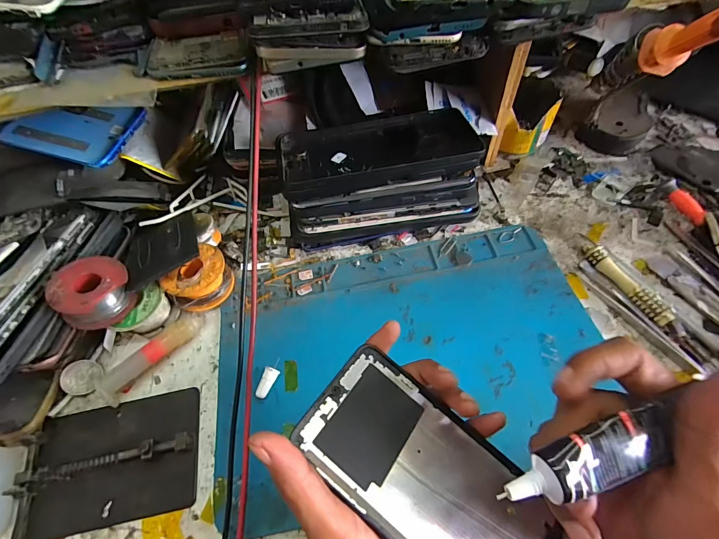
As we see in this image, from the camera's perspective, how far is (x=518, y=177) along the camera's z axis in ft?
1.240

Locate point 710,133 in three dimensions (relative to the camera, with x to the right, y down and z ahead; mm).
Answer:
(388, -150, 407)

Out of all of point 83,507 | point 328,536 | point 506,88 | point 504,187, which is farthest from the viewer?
point 504,187

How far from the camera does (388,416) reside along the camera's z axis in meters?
0.200

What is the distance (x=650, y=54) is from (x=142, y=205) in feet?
1.468

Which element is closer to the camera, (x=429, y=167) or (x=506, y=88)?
(x=429, y=167)

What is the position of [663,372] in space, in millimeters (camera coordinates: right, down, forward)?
(130, 44, 157)

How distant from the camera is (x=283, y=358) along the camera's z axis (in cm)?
29.4

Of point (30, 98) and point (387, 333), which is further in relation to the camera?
point (30, 98)

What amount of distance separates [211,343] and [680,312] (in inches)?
14.97

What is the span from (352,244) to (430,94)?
0.164m

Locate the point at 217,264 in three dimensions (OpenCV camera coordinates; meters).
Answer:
(-0.121, -0.005, 0.314)

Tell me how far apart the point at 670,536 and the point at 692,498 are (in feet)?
0.067

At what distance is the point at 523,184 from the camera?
37.6cm

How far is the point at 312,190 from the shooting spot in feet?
0.977

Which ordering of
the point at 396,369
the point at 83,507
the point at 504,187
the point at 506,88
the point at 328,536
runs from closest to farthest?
the point at 328,536, the point at 396,369, the point at 83,507, the point at 506,88, the point at 504,187

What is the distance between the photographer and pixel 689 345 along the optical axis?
27.5cm

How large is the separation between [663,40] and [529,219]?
163 millimetres

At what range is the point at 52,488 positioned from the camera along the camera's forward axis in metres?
0.254

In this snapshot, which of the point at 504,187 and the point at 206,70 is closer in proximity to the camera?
the point at 206,70

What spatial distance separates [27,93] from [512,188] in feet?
1.364

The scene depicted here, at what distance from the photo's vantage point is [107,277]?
0.930ft

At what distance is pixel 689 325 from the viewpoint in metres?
0.282
